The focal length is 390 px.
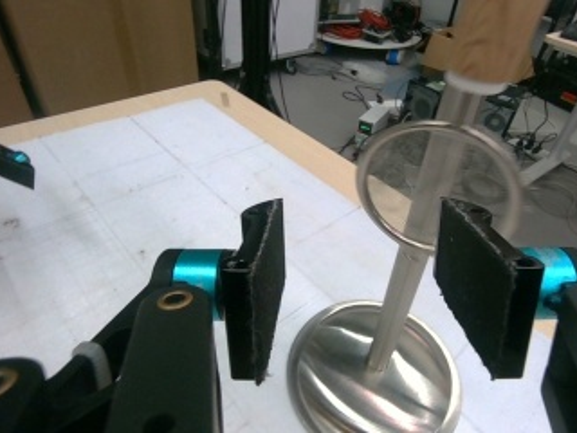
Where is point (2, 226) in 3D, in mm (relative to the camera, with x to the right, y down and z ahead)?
(-312, 11, 455)

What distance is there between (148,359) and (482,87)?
0.540 ft

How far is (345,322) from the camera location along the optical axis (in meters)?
0.356

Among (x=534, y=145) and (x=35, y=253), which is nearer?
(x=35, y=253)

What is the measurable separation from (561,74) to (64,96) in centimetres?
268.3

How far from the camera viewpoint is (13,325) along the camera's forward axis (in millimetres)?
361

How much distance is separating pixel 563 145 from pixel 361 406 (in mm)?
1901

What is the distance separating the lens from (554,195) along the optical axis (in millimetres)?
1593

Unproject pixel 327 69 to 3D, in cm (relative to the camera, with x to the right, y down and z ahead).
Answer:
(25.6, -95.3, 252.4)

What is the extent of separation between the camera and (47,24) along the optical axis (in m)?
1.557

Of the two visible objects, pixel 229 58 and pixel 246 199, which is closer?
pixel 246 199

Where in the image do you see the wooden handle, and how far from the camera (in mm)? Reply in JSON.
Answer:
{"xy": [493, 42], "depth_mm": 147}

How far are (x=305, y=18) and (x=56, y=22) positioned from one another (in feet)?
4.562

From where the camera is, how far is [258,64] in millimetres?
1456

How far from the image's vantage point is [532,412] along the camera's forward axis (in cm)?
30.0

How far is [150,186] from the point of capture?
518mm

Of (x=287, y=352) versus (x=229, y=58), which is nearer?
(x=287, y=352)

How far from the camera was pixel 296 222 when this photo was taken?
469 mm

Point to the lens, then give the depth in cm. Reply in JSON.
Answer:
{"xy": [439, 184], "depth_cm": 19.9}
